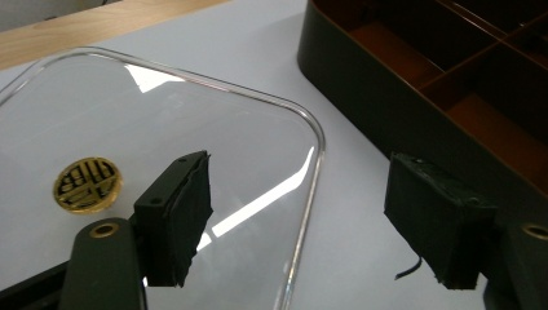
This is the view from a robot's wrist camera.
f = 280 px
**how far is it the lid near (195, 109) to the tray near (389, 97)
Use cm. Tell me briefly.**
Roughly 14.9 cm.

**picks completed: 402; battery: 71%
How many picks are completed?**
402 picks

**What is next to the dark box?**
A clear panel with rounded corners and a gold knob is next to it.

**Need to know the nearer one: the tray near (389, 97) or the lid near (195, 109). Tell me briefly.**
Should be the tray.

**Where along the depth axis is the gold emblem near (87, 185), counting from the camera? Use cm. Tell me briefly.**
Roughly 15.3 cm.

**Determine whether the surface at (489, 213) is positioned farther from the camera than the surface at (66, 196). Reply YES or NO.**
NO.

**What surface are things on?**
They are on a plain, pale grey or white surface.

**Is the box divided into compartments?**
Yes, it has dividers inside.

